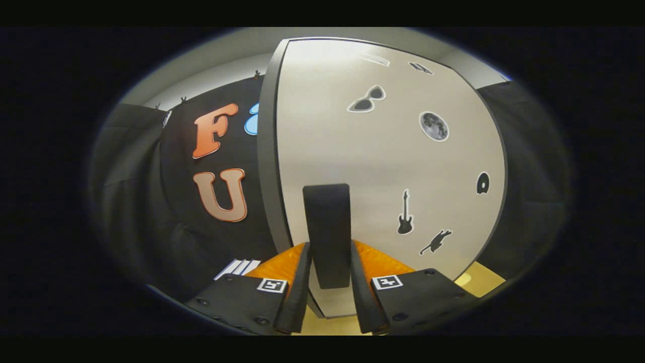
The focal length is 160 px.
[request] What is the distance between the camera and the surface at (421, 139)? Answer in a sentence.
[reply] Along the camera's viewing axis, the surface at (421, 139) is 0.162 m out.
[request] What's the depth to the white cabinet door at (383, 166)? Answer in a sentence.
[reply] The photo places the white cabinet door at (383, 166) at a depth of 0.162 m.
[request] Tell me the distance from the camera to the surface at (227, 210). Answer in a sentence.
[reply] The distance between the camera and the surface at (227, 210) comes out to 0.644 m.
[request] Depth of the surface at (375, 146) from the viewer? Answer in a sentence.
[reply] Along the camera's viewing axis, the surface at (375, 146) is 0.158 m out.
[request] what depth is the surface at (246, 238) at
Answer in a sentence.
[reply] The distance between the lens and the surface at (246, 238) is 0.661 m.
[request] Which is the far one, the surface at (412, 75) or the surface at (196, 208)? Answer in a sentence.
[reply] In this photo, of the surface at (412, 75) and the surface at (196, 208), the more distant one is the surface at (196, 208).
